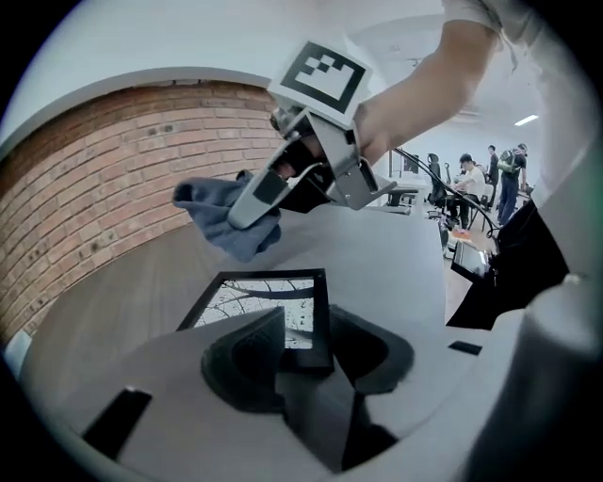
**Question:** In this photo, does the surface at (415, 283) lie less than 9 cm from the point the shot was taken from? Yes or no?
**Answer:** No

**Question:** In this photo, does the surface at (194, 232) lie less than 73 cm from the point the shot was taken from? Yes or no?
**Answer:** Yes

**Question:** In this photo, does the surface at (237, 225) lie less than 6 cm from the point the shot was taken from? Yes or no?
**Answer:** No

**Question:** In this photo, does the surface at (295, 142) lie less than 20 cm from the point the shot was taken from? Yes or no?
**Answer:** Yes

